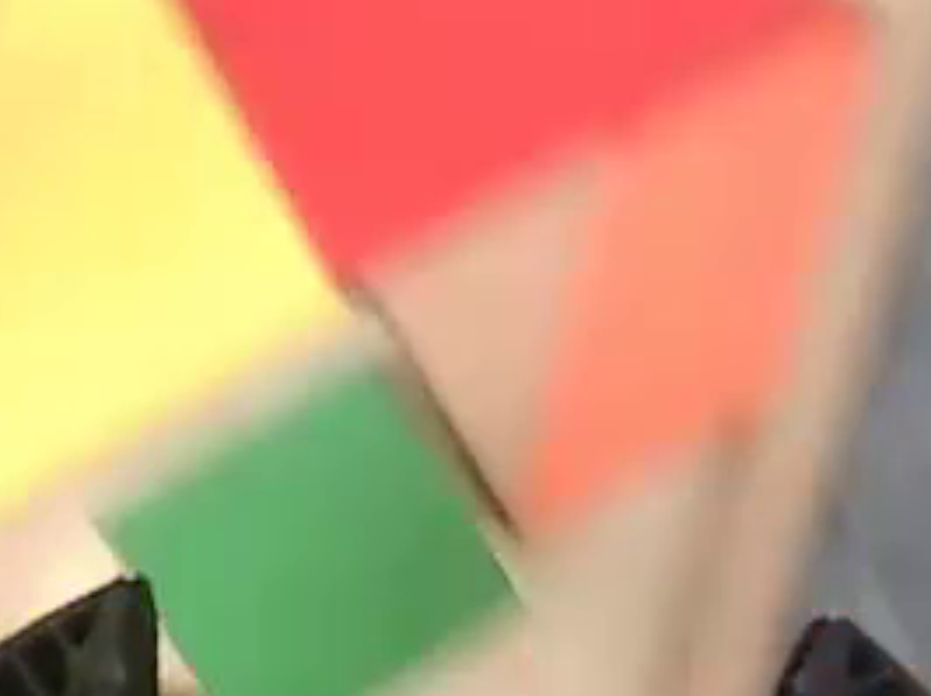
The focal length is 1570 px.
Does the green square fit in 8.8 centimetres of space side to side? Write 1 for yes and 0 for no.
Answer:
1
